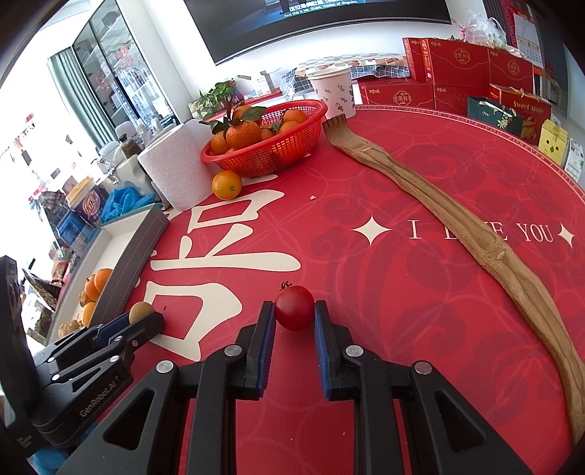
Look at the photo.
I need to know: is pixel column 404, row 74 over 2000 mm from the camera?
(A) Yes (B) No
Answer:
(B) No
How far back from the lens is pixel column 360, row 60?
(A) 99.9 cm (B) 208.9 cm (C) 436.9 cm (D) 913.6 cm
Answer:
(A) 99.9 cm
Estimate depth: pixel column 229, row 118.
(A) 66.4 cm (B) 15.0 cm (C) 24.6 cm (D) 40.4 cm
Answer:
(C) 24.6 cm
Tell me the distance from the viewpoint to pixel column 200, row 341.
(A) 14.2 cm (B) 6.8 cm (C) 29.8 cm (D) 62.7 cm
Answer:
(A) 14.2 cm
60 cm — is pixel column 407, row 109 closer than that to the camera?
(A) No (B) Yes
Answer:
(B) Yes
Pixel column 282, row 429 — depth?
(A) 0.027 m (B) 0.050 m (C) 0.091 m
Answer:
(C) 0.091 m
